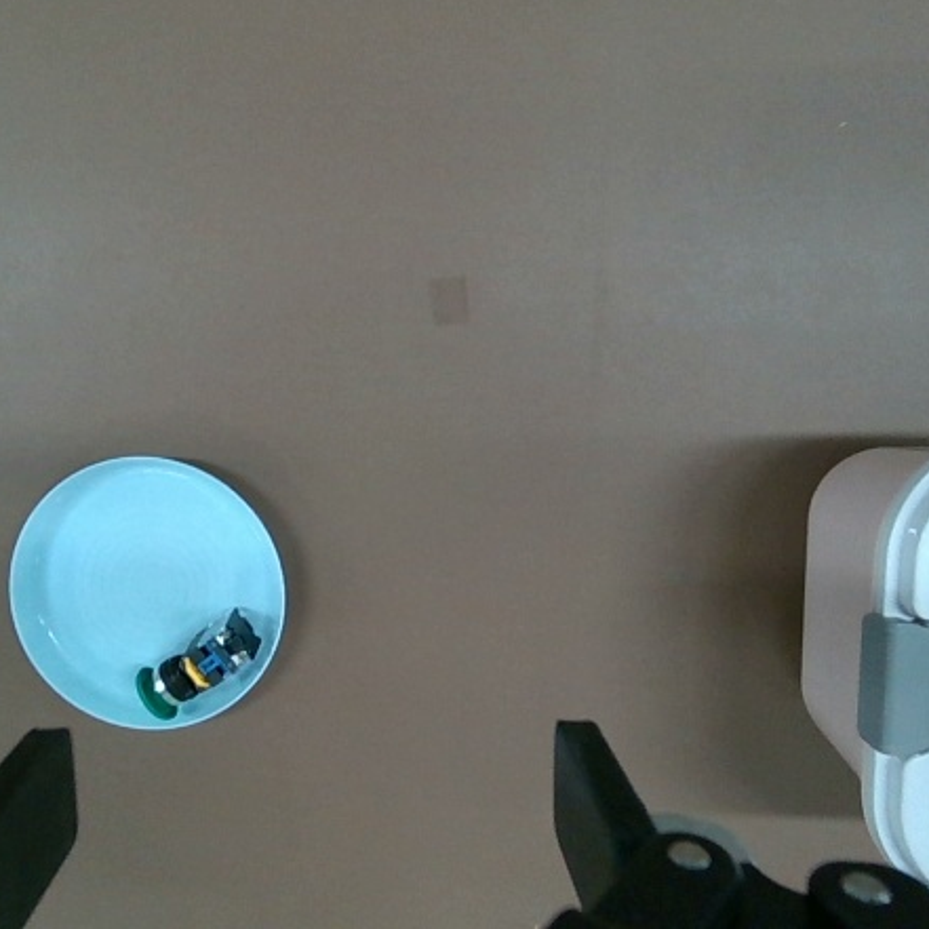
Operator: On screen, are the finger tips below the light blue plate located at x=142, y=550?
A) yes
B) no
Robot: A
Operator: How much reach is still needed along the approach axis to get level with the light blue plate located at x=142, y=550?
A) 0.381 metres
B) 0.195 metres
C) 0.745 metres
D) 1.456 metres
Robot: A
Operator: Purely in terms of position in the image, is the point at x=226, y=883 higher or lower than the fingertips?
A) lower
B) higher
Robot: A
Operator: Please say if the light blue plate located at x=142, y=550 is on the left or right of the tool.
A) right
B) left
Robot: B
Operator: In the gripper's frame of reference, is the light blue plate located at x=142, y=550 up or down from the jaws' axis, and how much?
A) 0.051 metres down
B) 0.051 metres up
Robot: A
